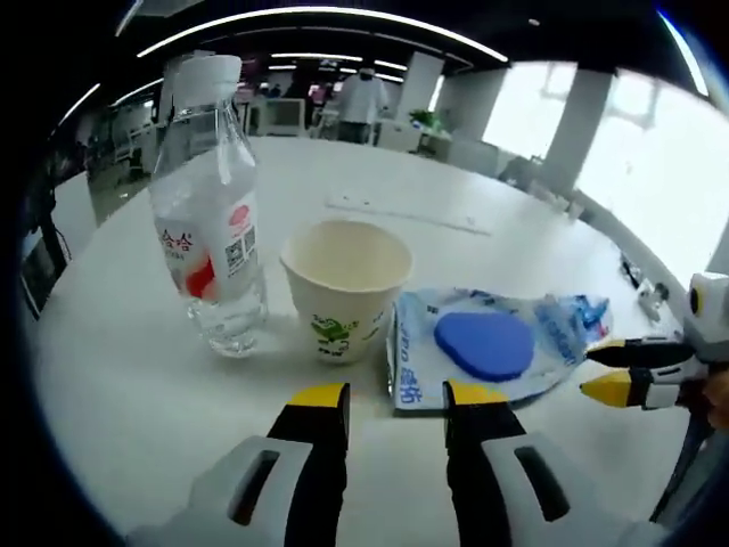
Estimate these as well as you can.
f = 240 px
Tell me if the surface at <435, 368> is farther away than the surface at <414, 222>.
(A) Yes (B) No
B
Quick one: depth of the surface at <459, 329>?
(A) 20.3 centimetres (B) 40.1 centimetres
A
Could you estimate how far the surface at <553, 266> is from the camera?
(A) 56.7 centimetres (B) 39.9 centimetres
B
I want the one farther from the camera, the surface at <524, 251> or the surface at <388, 349>.
(A) the surface at <388, 349> (B) the surface at <524, 251>
B
